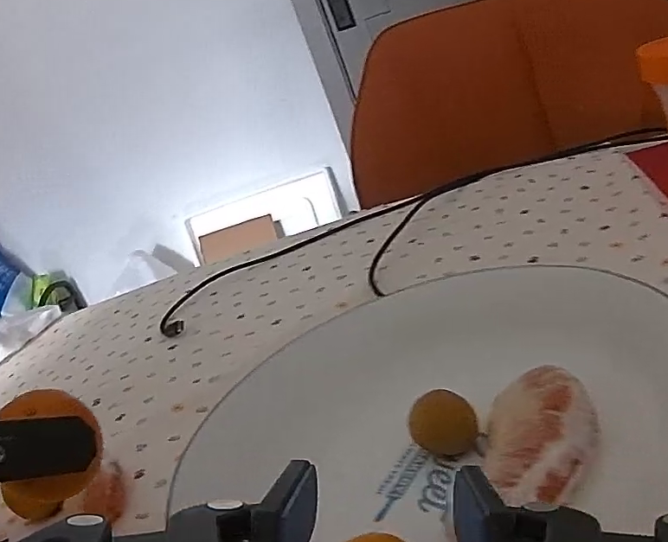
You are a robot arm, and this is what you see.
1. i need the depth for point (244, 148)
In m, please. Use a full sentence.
The z-distance from the camera to point (244, 148) is 1.82 m.
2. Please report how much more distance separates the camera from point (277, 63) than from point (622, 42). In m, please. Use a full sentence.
The distance from the camera to point (277, 63) exceeds that to point (622, 42) by 1.03 m.
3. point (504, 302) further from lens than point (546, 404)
yes
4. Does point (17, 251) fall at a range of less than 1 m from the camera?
no
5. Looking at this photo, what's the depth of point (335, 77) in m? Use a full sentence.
The distance between the camera and point (335, 77) comes out to 1.71 m.
